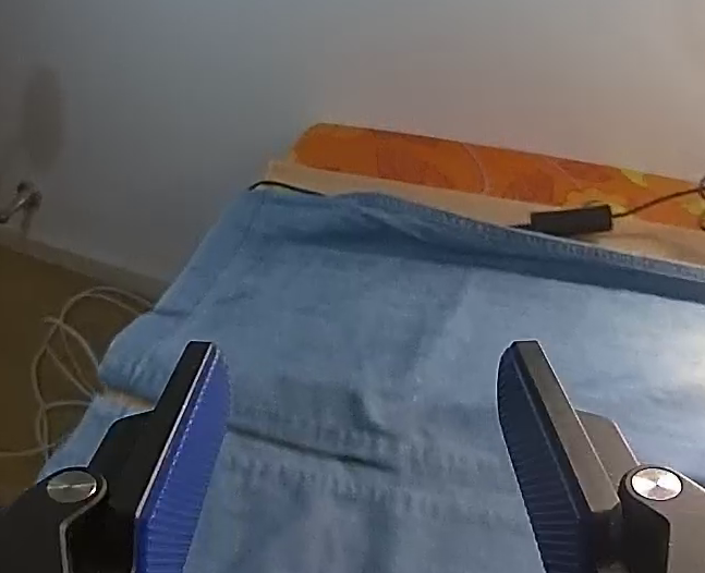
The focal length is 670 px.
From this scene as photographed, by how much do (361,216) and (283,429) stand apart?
0.633 feet

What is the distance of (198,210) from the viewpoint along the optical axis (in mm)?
850

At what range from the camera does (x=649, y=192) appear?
57.8 centimetres

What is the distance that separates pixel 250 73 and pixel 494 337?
40.5cm

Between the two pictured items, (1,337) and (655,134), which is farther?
(1,337)

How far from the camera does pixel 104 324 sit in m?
0.936

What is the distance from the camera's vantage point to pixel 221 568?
1.095 feet

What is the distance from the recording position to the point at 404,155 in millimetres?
633

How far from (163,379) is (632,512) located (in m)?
0.390

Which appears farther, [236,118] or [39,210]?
[39,210]

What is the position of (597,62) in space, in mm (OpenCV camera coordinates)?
(222, -196, 549)

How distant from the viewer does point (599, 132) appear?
0.593 metres

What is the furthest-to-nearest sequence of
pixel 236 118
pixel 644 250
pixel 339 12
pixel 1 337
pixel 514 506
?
pixel 1 337
pixel 236 118
pixel 339 12
pixel 644 250
pixel 514 506

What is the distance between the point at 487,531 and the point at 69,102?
2.426ft

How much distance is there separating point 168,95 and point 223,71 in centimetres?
9.1

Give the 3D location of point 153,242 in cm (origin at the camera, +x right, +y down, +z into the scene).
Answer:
(-28.4, -5.8, 92.4)

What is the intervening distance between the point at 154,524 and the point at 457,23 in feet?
1.885

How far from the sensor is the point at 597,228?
52.0 cm

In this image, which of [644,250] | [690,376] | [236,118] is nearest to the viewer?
[690,376]

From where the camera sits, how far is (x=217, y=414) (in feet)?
0.353

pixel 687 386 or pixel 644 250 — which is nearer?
pixel 687 386

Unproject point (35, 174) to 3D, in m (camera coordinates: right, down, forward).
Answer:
(-0.485, -0.157, 0.930)

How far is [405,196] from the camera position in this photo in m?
0.584
